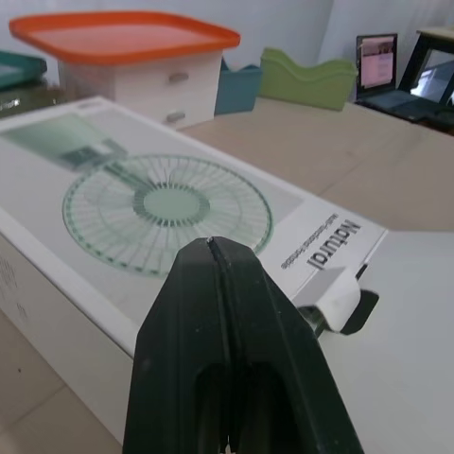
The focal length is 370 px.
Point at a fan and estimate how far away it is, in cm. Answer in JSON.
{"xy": [139, 207], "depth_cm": 19.6}
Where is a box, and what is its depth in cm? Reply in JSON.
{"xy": [68, 205], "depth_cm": 19.1}
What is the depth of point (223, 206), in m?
0.205
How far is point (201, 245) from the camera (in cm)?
9.6
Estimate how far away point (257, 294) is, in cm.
6.9
